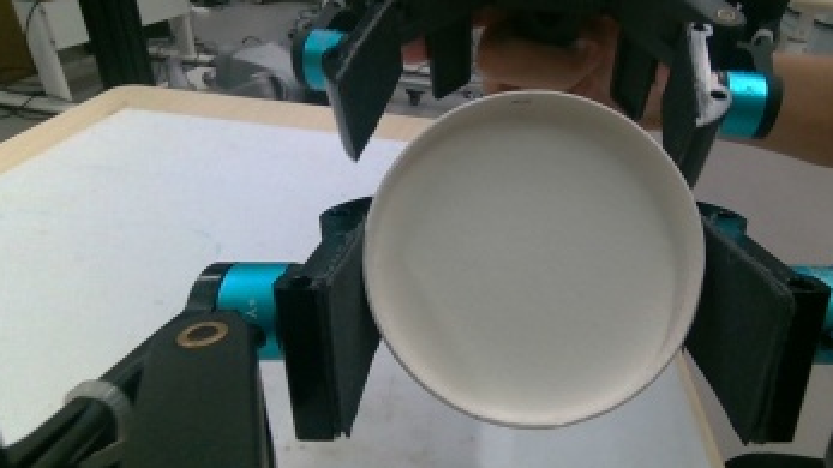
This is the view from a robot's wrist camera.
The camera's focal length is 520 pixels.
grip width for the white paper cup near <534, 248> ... 5 cm
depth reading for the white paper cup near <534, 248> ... 9 cm
